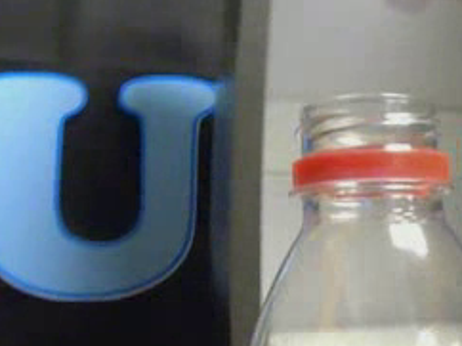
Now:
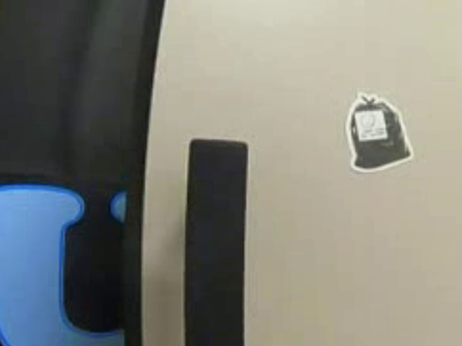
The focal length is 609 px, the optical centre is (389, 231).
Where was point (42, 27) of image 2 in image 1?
out of view
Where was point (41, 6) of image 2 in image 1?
out of view
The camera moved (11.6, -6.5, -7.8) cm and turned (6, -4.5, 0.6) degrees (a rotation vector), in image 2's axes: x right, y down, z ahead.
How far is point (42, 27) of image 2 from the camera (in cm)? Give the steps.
In image 1: out of view, so can't triangulate
Depth by eye ≈ 77.8 cm
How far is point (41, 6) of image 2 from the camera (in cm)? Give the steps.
In image 1: out of view, so can't triangulate
Depth by eye ≈ 77.9 cm
